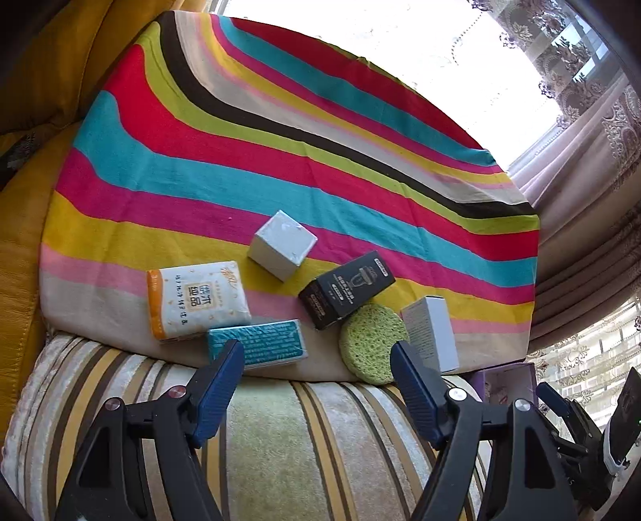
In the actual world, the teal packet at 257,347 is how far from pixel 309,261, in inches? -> approx 4.5 inches
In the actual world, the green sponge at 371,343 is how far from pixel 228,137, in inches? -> approx 12.4 inches
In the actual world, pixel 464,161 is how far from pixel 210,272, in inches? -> approx 28.8 inches
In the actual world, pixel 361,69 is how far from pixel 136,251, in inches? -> approx 22.8 inches
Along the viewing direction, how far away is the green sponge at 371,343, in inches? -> Depth: 8.6 inches.
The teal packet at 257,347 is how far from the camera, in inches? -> Maybe 6.4 inches.
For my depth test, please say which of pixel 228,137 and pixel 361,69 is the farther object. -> Pixel 361,69 sits farther back.
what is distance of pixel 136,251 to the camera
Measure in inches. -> Roughly 6.9 inches.
